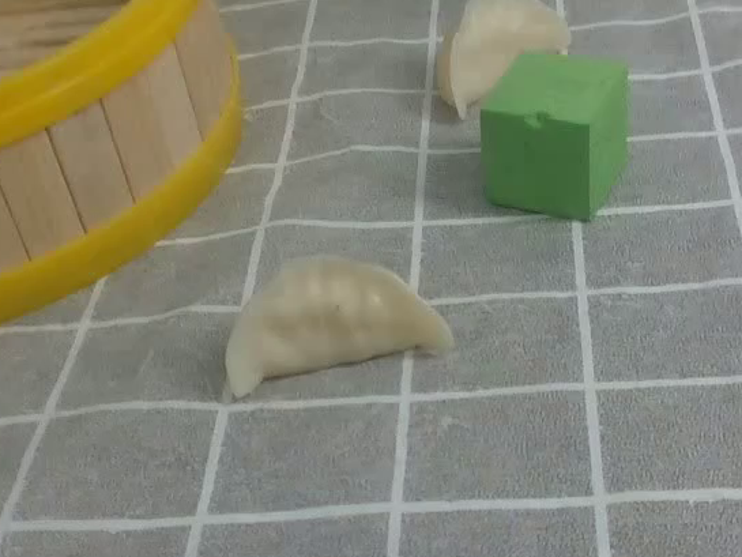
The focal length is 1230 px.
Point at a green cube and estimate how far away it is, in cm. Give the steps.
Position in the image: (557, 101)
Edge pixels: (551, 215), (556, 55)
Size in the image = sqrt((556 - 551)^2 + (215 - 55)^2) = 160 px
Actual size: about 4.8 cm
Depth = focal length * actual size / size in the image = 1230 * 4.8 / 160 = 36.9 cm
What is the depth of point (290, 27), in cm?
48.2
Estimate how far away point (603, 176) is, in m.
0.368
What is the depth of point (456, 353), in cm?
33.3
